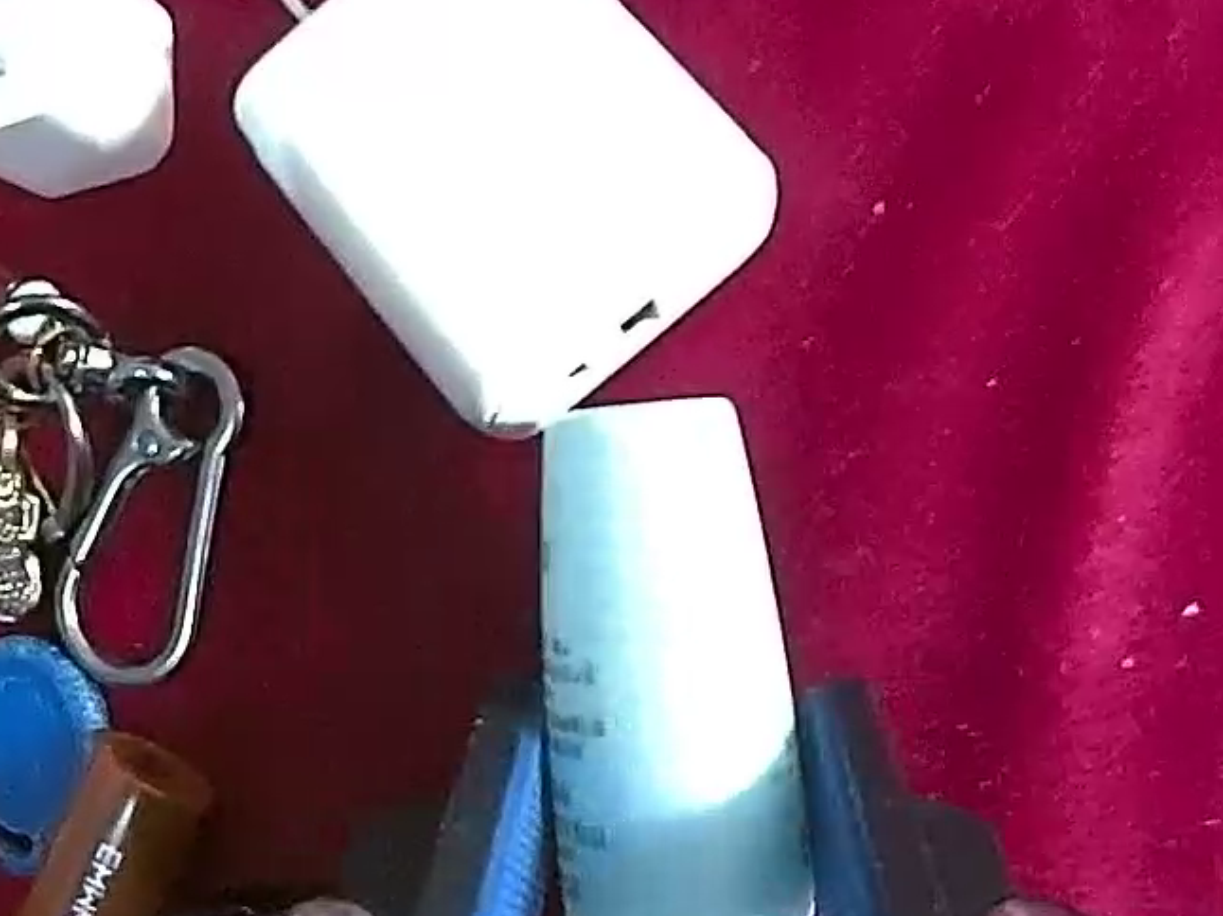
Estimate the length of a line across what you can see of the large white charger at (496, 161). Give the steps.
Actual size ~ 4.2 cm
Opposite edges: (352, 284), (650, 30)
Apparent size = sqrt((650 - 352)**2 + (284 - 30)**2) = 392 px
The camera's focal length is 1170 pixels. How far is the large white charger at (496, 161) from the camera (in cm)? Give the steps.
Distance = focal length * actual size / apparent size = 1170 * 4.2 / 392 = 12.5 cm
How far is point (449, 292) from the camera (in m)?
0.12
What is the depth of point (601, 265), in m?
0.12
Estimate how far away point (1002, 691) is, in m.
0.13
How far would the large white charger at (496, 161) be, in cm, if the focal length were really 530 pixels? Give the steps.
Distance = focal length * actual size / apparent size = 530 * 4.2 / 392 = 5.7 cm
